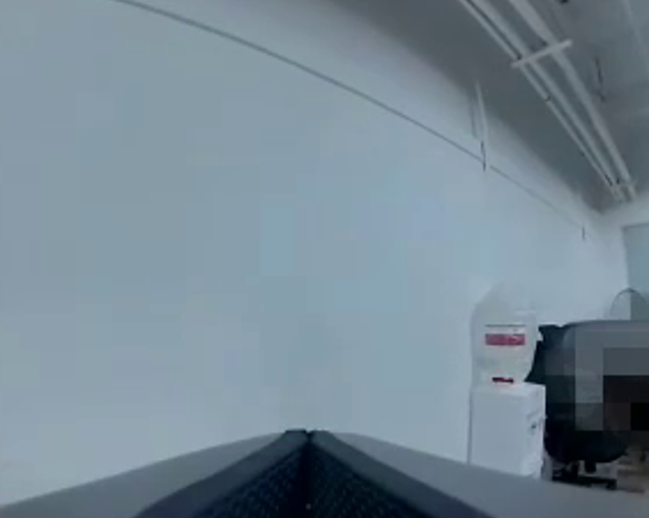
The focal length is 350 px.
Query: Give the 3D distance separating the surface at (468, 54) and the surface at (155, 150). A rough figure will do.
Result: Straight line: 2.3 m.
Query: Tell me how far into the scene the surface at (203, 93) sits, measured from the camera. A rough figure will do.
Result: I'd estimate 0.9 m.
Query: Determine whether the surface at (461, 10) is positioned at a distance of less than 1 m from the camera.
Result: No.
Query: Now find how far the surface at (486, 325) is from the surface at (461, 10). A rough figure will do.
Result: ~2.3 m
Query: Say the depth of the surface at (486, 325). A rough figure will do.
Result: 1.6 m or so.
